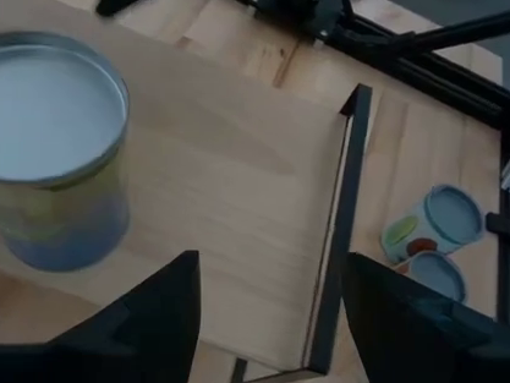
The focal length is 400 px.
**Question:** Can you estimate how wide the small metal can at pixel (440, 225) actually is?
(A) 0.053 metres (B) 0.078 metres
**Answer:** A

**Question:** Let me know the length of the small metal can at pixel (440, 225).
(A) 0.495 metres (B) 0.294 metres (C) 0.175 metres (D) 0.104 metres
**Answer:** D

